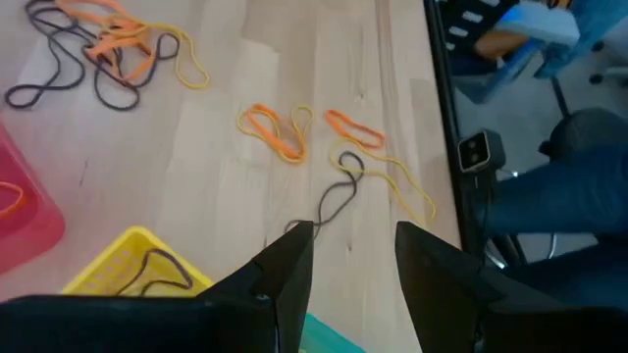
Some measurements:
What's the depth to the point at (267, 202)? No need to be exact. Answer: 32cm
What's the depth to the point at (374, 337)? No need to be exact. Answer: 30cm
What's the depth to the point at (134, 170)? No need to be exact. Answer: 29cm
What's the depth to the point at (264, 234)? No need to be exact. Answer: 31cm
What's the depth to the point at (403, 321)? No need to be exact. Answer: 32cm
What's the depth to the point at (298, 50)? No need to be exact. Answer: 41cm
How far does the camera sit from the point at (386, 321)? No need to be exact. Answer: 31cm
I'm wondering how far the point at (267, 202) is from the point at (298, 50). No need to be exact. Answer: 21cm
